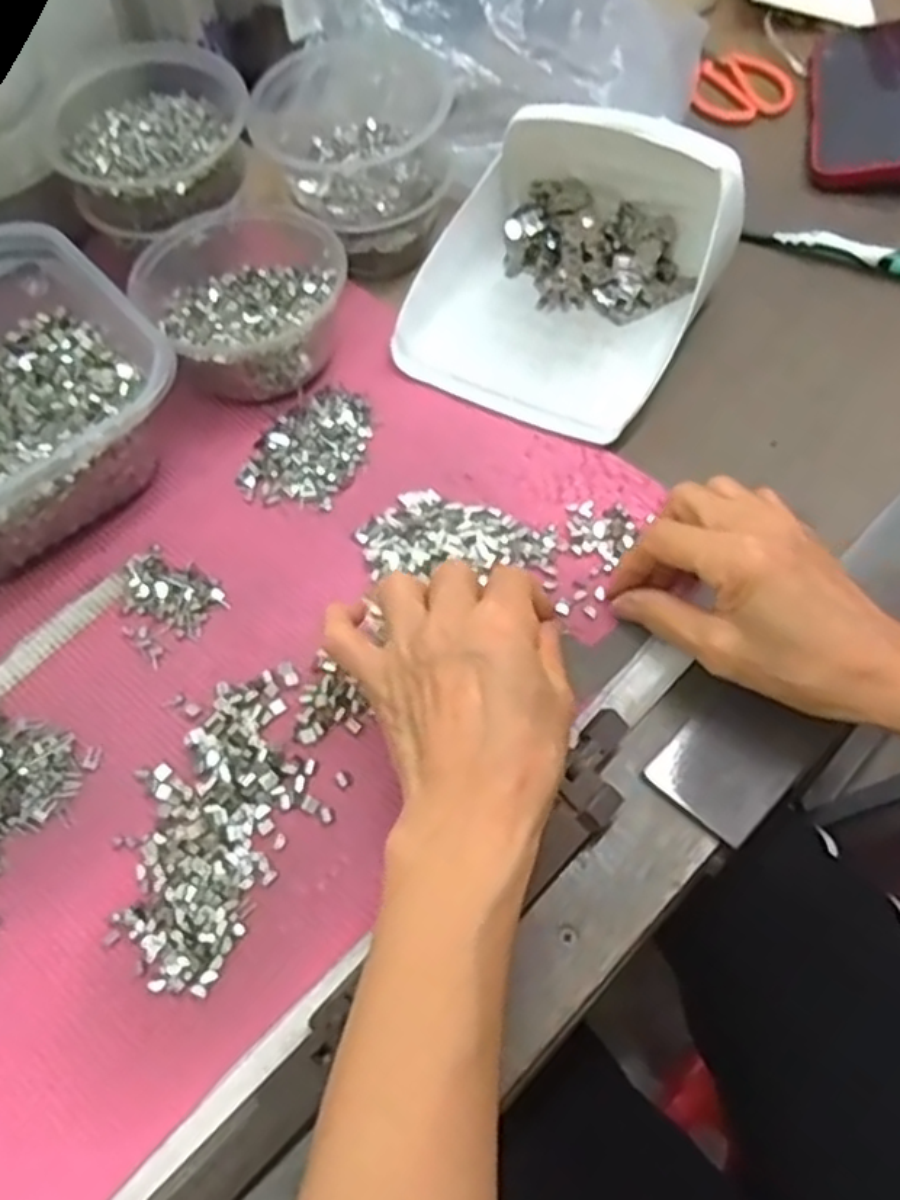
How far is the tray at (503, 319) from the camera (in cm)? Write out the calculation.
Opposite edges: (661, 118), (491, 411)
True size: about 18.8 cm
Size in pixels = sqrt((661 - 491)^2 + (411 - 118)^2) = 339 px
Focal length: about 890 px
Distance = focal length * true size / size in pixels = 890 * 18.8 / 339 = 49.4 cm
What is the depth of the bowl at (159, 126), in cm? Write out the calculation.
Opposite edges: (46, 145), (243, 145)
True size: about 11.8 cm
Size in pixels = 243 - 46 = 197 px
Distance = focal length * true size / size in pixels = 890 * 11.8 / 197 = 53.3 cm
